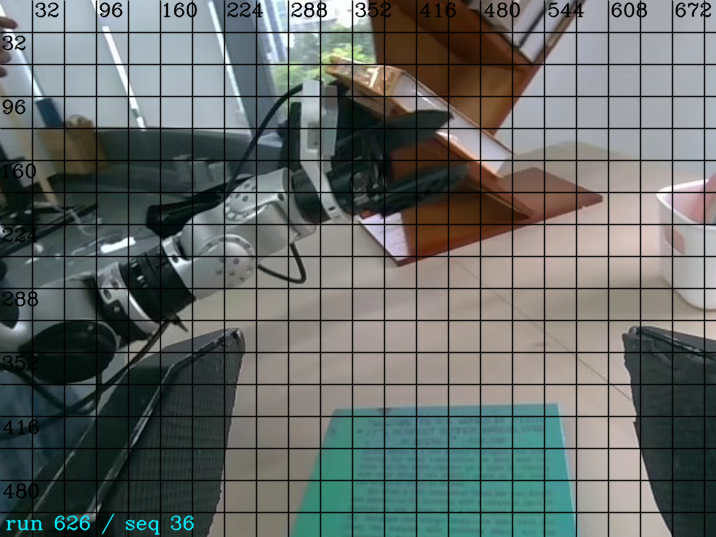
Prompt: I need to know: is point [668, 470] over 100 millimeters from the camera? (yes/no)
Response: No.

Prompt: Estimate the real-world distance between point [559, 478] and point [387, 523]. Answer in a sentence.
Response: The distance of point [559, 478] from point [387, 523] is about 100 millimeters.

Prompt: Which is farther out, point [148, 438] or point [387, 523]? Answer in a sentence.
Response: Of point [148, 438] and point [387, 523], the more distant from the viewpoint is point [387, 523].

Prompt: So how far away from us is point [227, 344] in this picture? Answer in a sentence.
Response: Point [227, 344] sits 98 millimeters from the camera.

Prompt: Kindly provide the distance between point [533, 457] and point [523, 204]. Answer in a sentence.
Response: The actual distance between point [533, 457] and point [523, 204] is close to 391 millimeters.

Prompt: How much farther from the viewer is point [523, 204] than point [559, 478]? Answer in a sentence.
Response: The additional distance from the camera to point [523, 204], beyond point [559, 478], is 345 millimeters.

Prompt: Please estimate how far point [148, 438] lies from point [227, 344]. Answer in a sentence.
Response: Point [148, 438] and point [227, 344] sit about 33 millimeters from each other.

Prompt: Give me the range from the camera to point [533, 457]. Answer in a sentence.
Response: The distance between the lens and point [533, 457] is 312 millimeters.

